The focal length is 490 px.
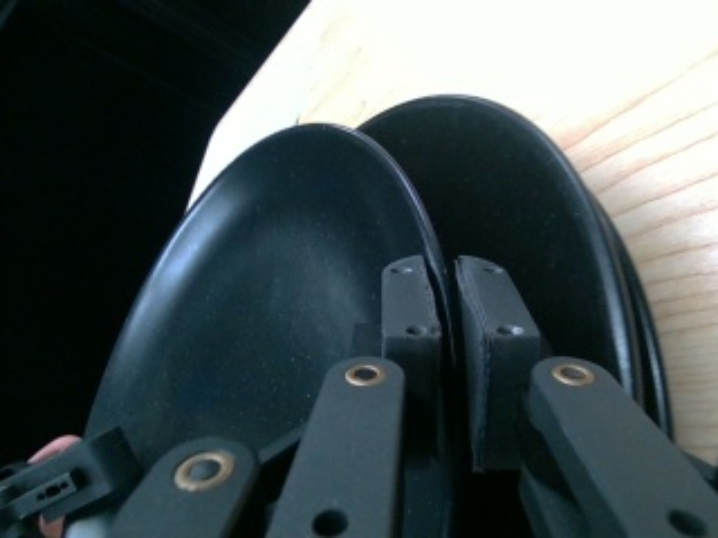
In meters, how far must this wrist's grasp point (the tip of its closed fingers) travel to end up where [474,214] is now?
0.023

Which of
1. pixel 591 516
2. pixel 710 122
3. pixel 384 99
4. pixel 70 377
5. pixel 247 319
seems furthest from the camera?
pixel 70 377

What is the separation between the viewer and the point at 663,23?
5.27 inches

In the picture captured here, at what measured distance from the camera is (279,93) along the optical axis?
47.9 cm

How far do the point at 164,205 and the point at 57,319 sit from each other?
329 mm

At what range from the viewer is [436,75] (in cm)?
23.4

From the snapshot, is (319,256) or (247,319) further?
(247,319)

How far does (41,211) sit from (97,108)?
0.252 metres

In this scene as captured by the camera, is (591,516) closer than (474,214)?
Yes

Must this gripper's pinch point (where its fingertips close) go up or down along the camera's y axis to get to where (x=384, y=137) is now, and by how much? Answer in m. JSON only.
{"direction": "up", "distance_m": 0.053}

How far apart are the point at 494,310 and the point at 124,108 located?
1243 mm

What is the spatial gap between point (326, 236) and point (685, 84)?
0.117 metres

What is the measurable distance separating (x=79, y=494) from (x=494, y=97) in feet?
0.757

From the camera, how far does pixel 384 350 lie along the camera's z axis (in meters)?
0.074

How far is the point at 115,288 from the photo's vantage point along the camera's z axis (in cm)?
112.9

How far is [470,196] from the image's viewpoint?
123 millimetres

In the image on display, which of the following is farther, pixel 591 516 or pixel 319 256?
pixel 319 256

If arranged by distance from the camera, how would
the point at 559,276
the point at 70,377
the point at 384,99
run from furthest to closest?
the point at 70,377, the point at 384,99, the point at 559,276

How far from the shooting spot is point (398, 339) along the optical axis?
2.89 inches

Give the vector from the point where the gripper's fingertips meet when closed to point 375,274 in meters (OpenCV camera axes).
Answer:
(-0.014, -0.005, 0.028)

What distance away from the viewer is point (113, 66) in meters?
1.121

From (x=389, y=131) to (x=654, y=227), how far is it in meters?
0.092

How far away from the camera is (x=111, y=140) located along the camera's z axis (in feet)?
3.682

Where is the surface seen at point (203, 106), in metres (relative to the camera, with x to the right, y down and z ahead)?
(-0.373, -0.394, 1.211)

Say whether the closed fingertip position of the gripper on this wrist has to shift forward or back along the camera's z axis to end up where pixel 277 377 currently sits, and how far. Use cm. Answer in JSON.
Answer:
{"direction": "forward", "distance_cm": 6.5}

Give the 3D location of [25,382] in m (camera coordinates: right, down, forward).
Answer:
(-0.675, 0.231, 1.049)

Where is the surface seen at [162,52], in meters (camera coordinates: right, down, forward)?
(-0.449, -0.499, 1.158)
